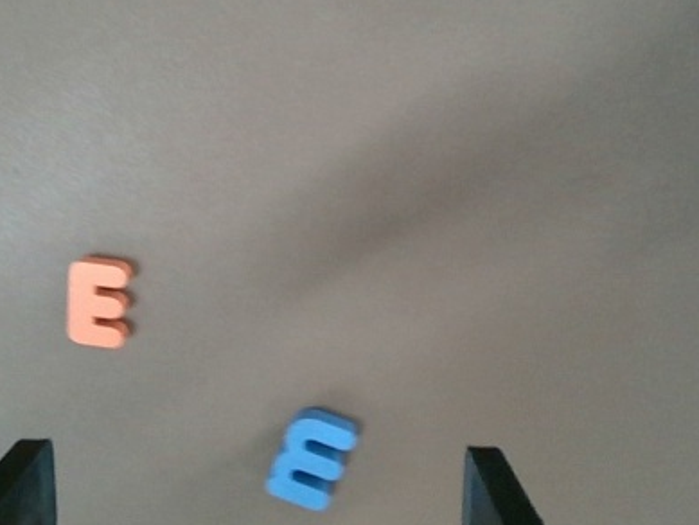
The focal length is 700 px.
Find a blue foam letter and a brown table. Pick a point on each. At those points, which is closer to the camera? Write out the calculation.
Blue foam letter: at (315, 457), depth ≈ 25.8 cm
Brown table: at (353, 47), depth ≈ 22.9 cm
Compare the depths: 22.9 < 25.8
Answer: brown table
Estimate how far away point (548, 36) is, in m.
0.224
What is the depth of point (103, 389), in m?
0.266
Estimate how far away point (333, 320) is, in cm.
25.2
